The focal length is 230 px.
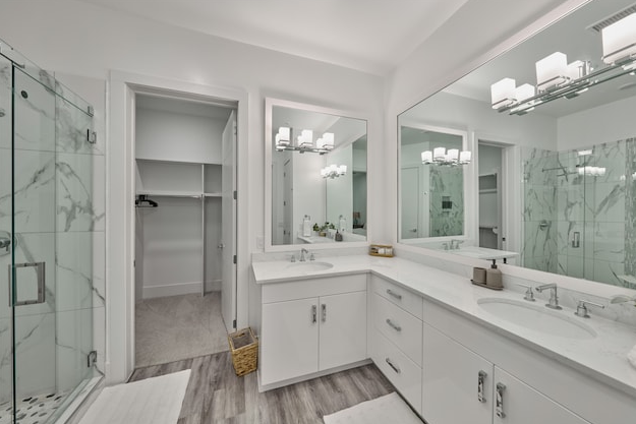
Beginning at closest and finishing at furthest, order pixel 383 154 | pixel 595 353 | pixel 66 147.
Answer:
pixel 595 353 → pixel 66 147 → pixel 383 154

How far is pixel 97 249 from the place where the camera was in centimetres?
172

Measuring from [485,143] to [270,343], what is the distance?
2092mm

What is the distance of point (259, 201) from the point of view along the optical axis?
2174 millimetres

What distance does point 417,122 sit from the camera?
222cm

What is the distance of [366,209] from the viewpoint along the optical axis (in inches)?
101

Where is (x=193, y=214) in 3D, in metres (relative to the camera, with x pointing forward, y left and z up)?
(3.58, 1.95, -0.03)

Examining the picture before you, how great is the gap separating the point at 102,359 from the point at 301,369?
1518mm

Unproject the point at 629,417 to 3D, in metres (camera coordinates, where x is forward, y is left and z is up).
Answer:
(0.67, -0.90, -0.59)

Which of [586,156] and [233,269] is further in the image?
[233,269]

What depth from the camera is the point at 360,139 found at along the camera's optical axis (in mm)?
2561

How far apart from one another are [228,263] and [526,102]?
2.65 metres

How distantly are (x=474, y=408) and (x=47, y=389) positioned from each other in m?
2.58

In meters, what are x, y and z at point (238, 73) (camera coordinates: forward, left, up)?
(2.10, 0.73, 1.27)

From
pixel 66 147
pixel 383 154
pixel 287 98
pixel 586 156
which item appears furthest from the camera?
pixel 383 154

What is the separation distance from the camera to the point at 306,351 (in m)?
1.73

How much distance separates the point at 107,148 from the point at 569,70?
9.68 feet

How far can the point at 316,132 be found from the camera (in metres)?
2.40

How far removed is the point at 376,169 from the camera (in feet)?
8.61

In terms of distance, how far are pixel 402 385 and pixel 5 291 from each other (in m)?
2.46

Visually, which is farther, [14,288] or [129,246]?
[129,246]

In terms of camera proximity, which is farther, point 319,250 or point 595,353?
point 319,250

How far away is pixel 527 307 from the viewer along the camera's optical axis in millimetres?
1243
